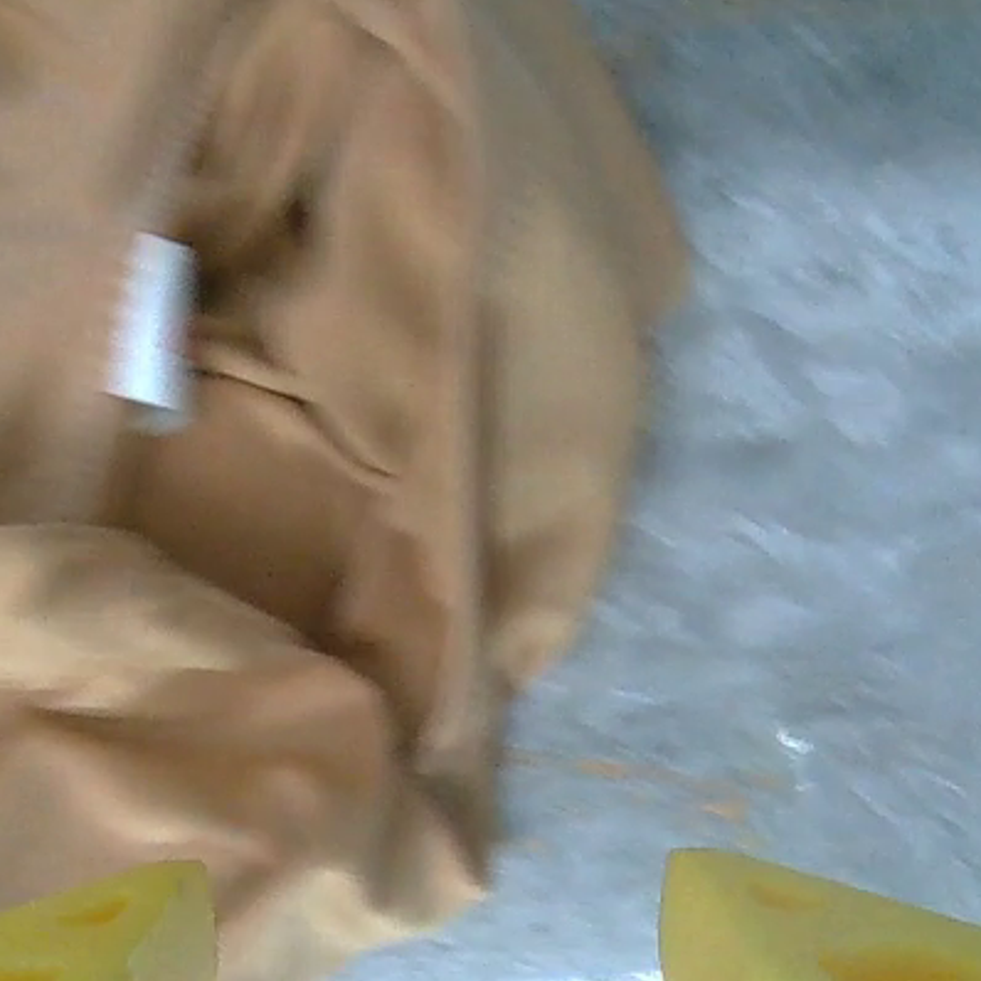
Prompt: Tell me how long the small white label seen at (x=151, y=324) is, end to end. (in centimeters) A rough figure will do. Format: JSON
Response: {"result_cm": 3}

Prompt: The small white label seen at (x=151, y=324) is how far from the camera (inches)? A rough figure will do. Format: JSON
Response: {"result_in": 6}

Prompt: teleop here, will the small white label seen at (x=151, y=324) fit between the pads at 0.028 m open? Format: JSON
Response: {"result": true}

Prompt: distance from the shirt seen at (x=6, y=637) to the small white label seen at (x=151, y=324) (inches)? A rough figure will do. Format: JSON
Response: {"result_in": 2}

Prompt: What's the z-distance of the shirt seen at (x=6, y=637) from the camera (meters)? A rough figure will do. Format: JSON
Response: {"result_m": 0.14}

